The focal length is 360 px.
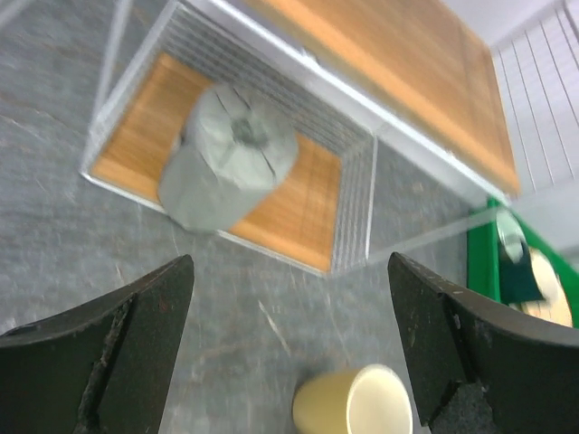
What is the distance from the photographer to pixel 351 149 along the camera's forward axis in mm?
539

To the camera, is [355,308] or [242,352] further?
[355,308]

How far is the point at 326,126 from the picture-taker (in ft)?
1.717

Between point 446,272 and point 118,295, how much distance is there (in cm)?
61.6

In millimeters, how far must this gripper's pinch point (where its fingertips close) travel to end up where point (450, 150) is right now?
163

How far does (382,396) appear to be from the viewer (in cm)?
33.7

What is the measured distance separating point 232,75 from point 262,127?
0.193 meters

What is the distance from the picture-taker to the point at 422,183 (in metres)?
0.681

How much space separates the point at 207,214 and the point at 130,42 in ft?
0.825

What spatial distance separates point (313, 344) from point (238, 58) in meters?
0.393

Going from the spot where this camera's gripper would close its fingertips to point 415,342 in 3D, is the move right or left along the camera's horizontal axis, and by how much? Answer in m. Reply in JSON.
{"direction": "right", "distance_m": 0.042}

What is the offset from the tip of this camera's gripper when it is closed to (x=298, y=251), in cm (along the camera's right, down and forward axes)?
(0.6, 2.3, 29.3)

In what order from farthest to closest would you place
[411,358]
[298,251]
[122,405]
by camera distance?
[298,251]
[411,358]
[122,405]

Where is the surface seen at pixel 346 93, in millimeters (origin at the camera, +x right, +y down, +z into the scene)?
(32, -77, 218)

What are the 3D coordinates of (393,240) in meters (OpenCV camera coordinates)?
(0.159, 0.034, 0.570)

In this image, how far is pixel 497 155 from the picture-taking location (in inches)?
10.86

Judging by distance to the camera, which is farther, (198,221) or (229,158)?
(198,221)

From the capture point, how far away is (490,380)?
0.072 meters

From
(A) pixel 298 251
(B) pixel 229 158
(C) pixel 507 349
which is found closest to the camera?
(C) pixel 507 349

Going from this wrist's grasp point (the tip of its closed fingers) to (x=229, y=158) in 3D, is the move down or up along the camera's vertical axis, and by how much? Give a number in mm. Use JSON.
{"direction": "up", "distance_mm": 67}

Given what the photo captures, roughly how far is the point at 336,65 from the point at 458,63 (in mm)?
156

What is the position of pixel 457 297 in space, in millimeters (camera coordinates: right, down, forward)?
(44, 21, 95)

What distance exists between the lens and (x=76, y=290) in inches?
11.98

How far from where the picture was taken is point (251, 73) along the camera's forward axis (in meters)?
0.499

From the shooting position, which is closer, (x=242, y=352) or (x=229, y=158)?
(x=229, y=158)

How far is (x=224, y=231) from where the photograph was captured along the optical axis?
1.319 ft

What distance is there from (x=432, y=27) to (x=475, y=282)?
0.478 meters
